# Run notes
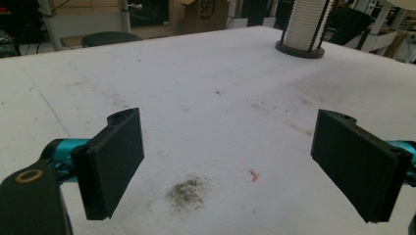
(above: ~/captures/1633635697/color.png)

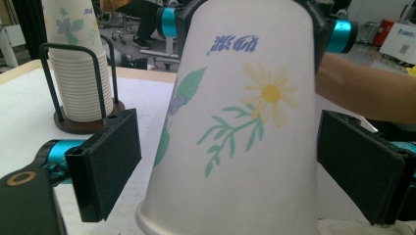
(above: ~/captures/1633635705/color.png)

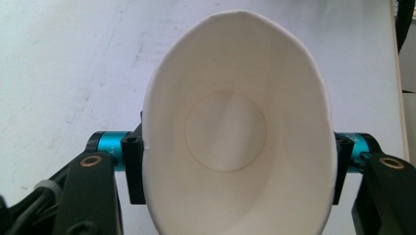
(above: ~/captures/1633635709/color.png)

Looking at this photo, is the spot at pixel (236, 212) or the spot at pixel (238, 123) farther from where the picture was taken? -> The spot at pixel (238, 123).
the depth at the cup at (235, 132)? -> 10.9 cm.
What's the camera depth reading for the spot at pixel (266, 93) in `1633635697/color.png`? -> 29.4 cm.
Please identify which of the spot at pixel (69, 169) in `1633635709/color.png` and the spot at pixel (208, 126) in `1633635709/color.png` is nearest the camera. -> The spot at pixel (69, 169) in `1633635709/color.png`.
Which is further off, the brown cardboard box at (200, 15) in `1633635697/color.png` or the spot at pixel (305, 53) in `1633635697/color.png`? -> The brown cardboard box at (200, 15) in `1633635697/color.png`.
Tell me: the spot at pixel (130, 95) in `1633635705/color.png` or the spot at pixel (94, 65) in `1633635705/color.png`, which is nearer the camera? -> The spot at pixel (94, 65) in `1633635705/color.png`.
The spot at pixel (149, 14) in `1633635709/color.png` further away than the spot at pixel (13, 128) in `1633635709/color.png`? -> Yep.
